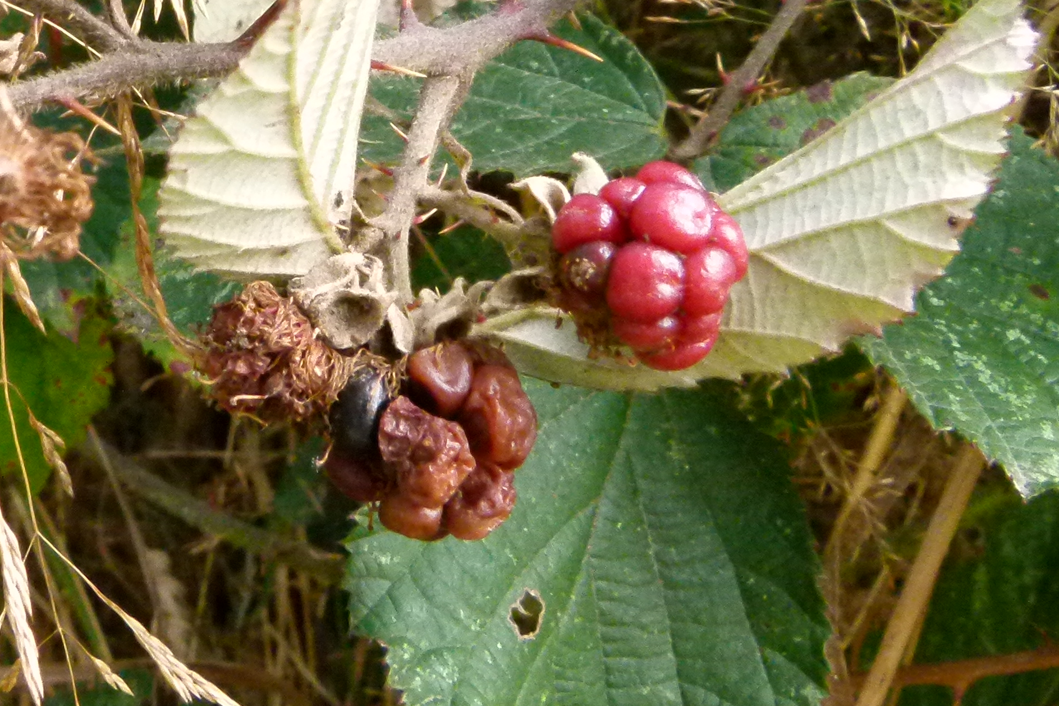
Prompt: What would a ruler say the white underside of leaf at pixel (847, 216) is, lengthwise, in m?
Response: 0.047 meters

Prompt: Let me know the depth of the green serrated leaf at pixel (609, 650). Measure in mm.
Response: 227 millimeters

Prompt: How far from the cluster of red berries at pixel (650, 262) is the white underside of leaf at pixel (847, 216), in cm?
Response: 2.4 centimeters

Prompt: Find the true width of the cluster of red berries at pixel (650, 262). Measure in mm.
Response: 16 millimeters

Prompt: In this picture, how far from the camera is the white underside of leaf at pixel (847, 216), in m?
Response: 0.193 meters

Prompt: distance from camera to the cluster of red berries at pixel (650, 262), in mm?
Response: 178 millimeters

